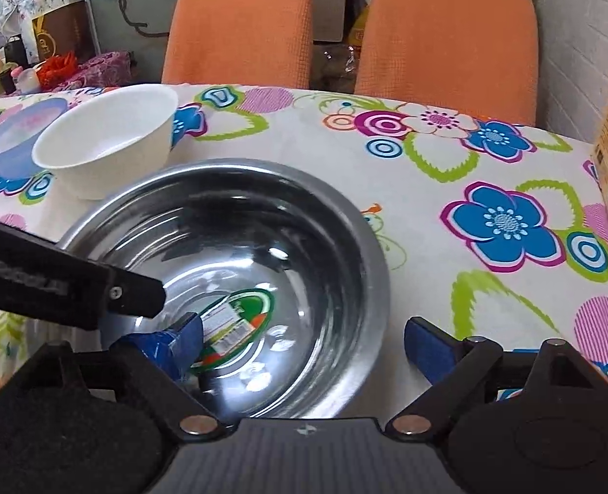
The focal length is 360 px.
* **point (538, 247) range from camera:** 7.6 inches
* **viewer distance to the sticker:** 6.5 inches
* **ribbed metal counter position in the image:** Not in frame
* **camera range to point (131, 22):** 48.7 inches
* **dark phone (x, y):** No dark phone in view
